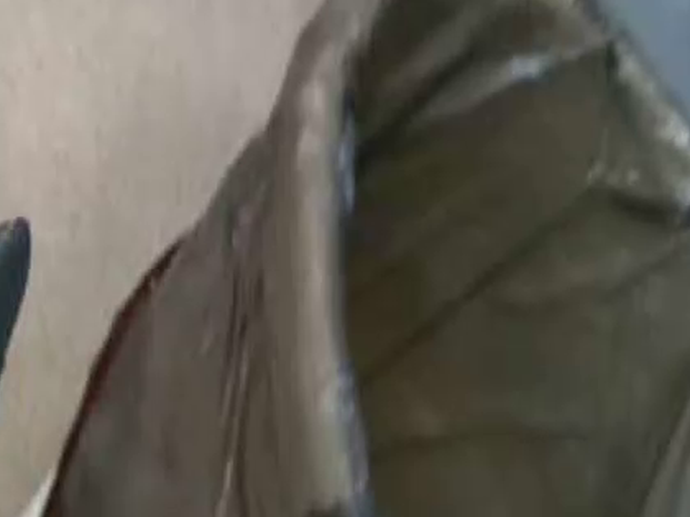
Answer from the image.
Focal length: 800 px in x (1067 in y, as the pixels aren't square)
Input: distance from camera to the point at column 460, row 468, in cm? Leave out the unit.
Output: 32.7
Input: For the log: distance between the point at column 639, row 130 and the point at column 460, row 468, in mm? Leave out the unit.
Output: 123
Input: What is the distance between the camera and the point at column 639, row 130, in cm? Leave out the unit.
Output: 26.1
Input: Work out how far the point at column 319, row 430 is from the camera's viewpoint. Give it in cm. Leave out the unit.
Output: 12.1
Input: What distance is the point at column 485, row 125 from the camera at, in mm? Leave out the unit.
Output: 261
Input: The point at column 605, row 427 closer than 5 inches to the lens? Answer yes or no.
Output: No
